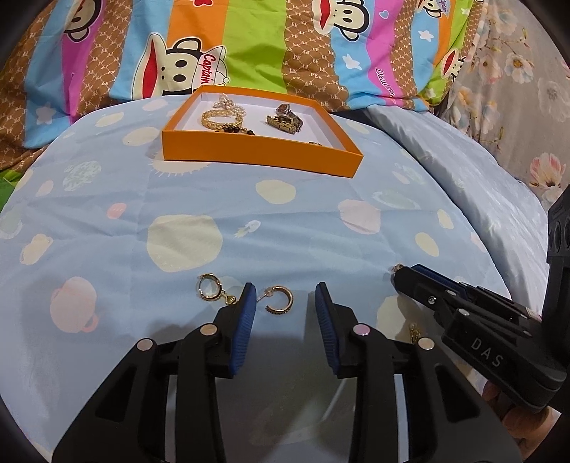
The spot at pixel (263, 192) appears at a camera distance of 184 millimeters.
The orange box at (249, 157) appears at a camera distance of 200 millimeters.
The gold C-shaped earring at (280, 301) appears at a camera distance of 125 millimeters.
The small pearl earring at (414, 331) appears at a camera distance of 126 millimeters.
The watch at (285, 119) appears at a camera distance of 281 millimeters.
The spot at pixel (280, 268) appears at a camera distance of 140 millimeters.
